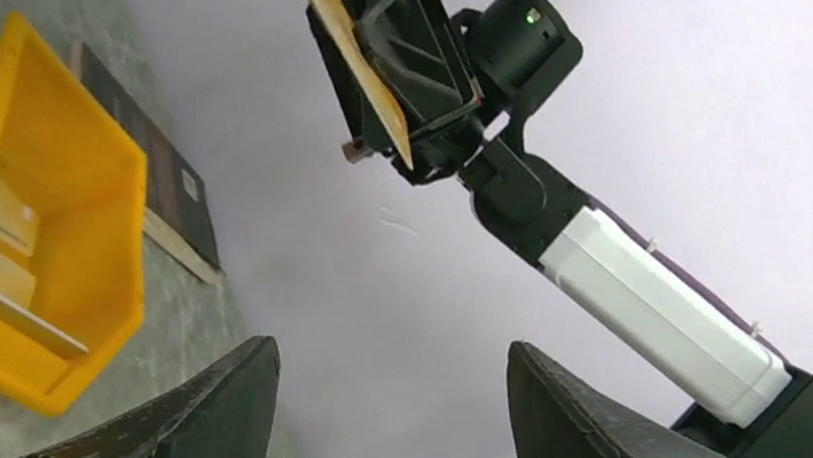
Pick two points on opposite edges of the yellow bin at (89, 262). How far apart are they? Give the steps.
Actual size ≈ 20.3 cm
Opposite edges: (15, 13), (15, 399)
Size in the image = 399 - 13 = 386 px
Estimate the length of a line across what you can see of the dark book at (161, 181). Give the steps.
Actual size ≈ 21.4 cm
Opposite edges: (114, 76), (208, 282)
Size in the image = sqrt((208 - 114)^2 + (282 - 76)^2) = 226 px
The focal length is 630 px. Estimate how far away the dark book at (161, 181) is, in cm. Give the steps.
Depth = focal length * actual size / size in the image = 630 * 21.4 / 226 = 59.7 cm
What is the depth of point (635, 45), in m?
0.693
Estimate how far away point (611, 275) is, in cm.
40.5
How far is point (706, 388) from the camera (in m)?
0.413
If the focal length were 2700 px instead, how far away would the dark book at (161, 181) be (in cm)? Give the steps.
Depth = focal length * actual size / size in the image = 2700 * 21.4 / 226 = 255.7 cm
